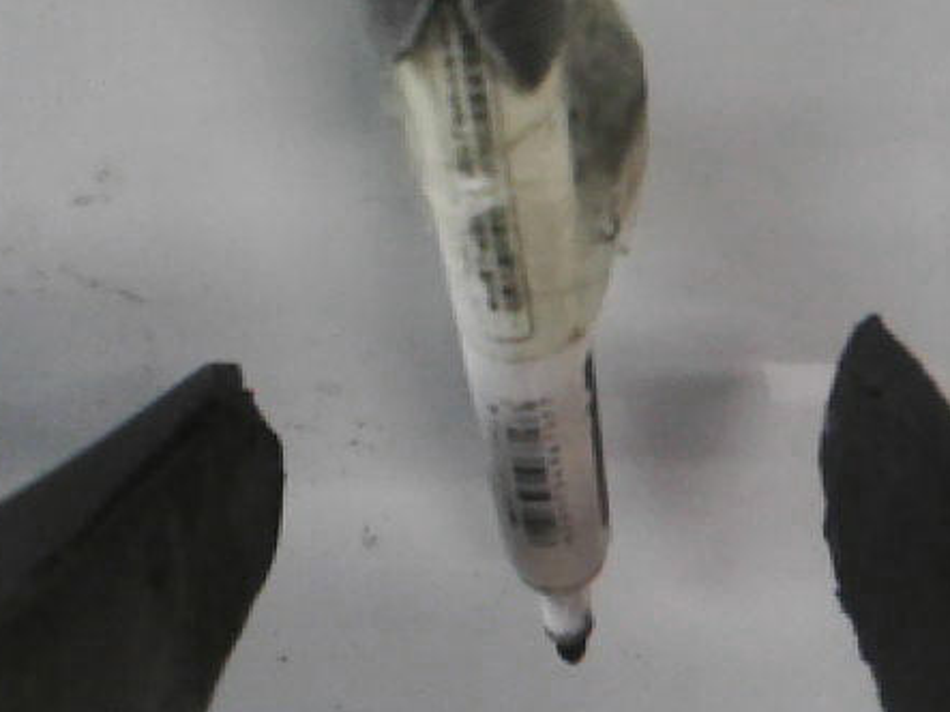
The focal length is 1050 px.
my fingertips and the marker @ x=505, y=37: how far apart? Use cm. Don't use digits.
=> five centimetres
